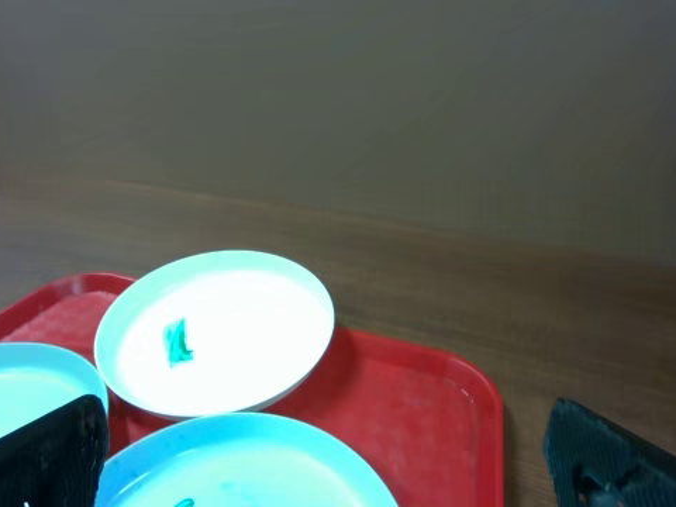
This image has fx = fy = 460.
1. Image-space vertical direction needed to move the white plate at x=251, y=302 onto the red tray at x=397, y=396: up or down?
down
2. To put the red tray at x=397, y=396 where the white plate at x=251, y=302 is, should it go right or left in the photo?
left
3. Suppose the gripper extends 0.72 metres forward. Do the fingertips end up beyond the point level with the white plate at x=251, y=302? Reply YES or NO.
YES
